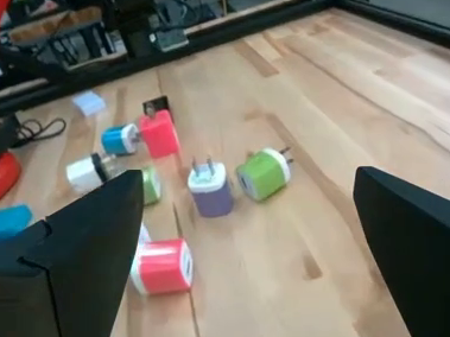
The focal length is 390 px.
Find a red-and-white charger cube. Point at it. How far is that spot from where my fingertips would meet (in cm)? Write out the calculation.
Where the fingertips would meet: pixel (261, 190), depth: about 10.9 cm
Red-and-white charger cube: pixel (162, 264), depth: about 26.0 cm
Forward = object depth - fingertip depth = 26.0 - 10.9 = 15.1 cm
Right of the fingertips: about -5.2 cm
Down from the fingertips: about 7.5 cm
Straight-line distance = sqrt(forward^2 + right^2 + down^2) = sqrt(15.1^2 + (-5.2)^2 + 7.5^2) = 17.6 cm
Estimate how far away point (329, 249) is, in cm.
26.3
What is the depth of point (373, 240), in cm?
9.7
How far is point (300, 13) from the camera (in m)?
0.707
